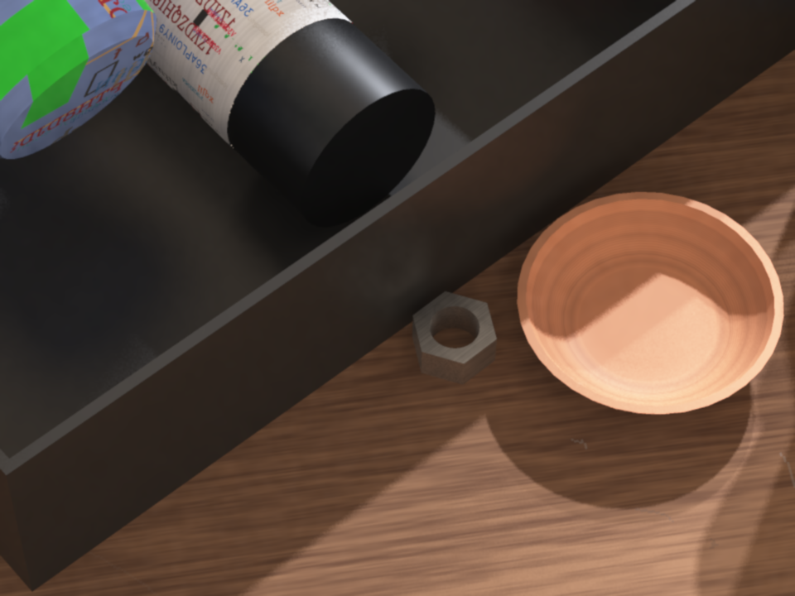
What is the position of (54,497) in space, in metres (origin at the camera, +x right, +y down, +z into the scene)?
(-0.106, 0.062, 0.848)

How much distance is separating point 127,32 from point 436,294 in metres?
0.141

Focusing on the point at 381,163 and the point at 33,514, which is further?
the point at 381,163

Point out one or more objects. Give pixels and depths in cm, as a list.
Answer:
- bowl (650, 303): 93.9 cm

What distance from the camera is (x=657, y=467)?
2.978ft

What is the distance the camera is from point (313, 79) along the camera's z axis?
0.918 m

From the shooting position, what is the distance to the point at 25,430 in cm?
91.0

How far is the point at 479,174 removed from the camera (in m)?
0.898

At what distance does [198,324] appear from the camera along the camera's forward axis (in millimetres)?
934

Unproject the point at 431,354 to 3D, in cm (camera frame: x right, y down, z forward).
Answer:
(1.1, 1.9, 91.5)

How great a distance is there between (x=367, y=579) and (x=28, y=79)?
0.633 ft

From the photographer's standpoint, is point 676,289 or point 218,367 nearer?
point 218,367

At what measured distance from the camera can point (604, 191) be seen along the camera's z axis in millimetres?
970

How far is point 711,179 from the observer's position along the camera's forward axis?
97.3 cm

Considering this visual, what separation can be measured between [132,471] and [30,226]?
0.124 metres

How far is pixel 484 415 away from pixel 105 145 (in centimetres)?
17.3

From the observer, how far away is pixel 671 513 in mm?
898

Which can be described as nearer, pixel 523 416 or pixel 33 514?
pixel 33 514
